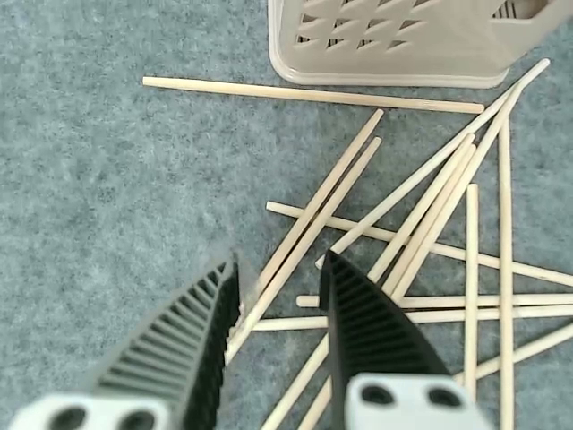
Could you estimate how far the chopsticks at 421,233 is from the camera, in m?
0.212 m
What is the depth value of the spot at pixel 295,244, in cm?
20.5 cm
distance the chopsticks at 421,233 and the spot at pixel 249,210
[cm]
9.1 cm
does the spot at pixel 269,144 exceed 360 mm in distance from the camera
nope
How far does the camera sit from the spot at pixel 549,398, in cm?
20.2 cm
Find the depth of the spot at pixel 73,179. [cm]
20.4 cm
